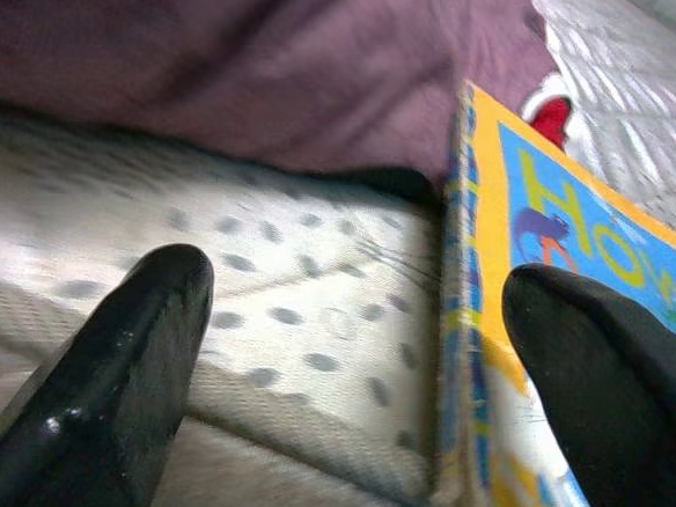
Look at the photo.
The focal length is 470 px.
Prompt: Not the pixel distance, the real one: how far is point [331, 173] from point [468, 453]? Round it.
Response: 0.10 metres

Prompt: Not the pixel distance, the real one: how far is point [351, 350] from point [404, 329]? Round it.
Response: 0.02 metres

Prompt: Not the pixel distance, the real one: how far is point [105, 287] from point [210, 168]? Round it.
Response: 0.05 metres

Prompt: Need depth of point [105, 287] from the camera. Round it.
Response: 0.10 metres

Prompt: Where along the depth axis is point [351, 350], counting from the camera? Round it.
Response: 0.12 metres

